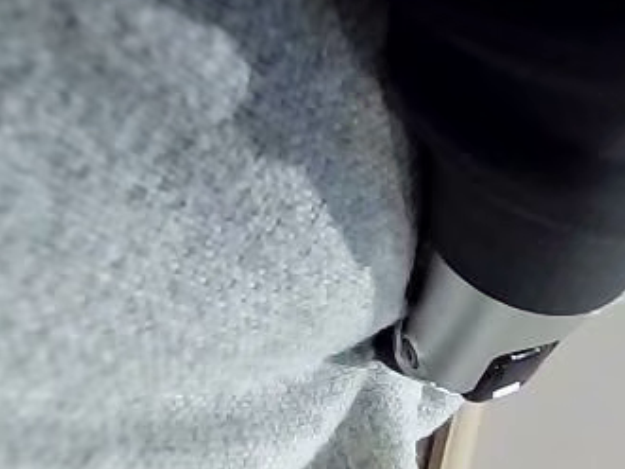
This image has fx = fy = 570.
Report the point-to-point distance between the spot at (406,140) and the spot at (446,216). Answer in centimetres. Answer: 1.0 cm
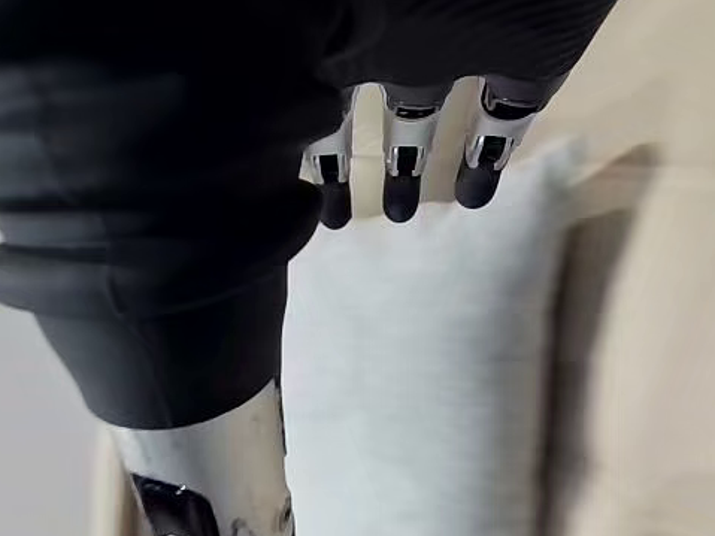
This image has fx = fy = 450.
Report the point-to-point distance between the spot at (551,58) and the spot at (457,260). Answer in centimetres. Answer: 19.0 cm
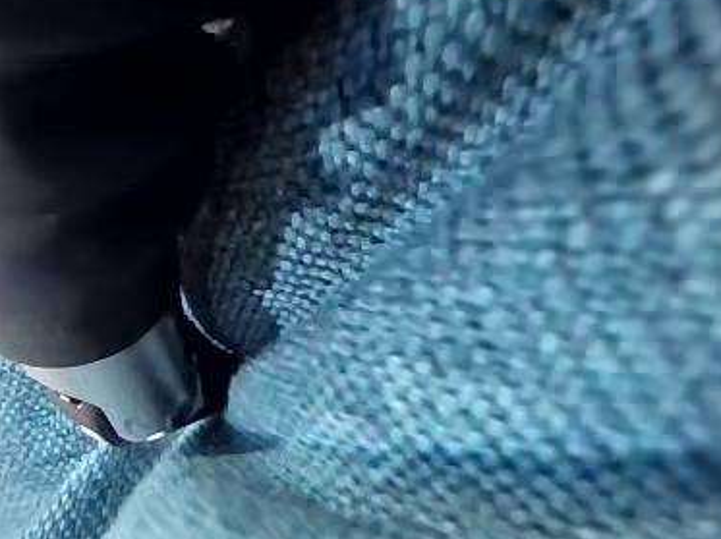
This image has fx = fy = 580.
Report the point-to-point distance between the spot at (422,474) and the spot at (393,383). Answer in centimetres. Answer: 1.0 cm
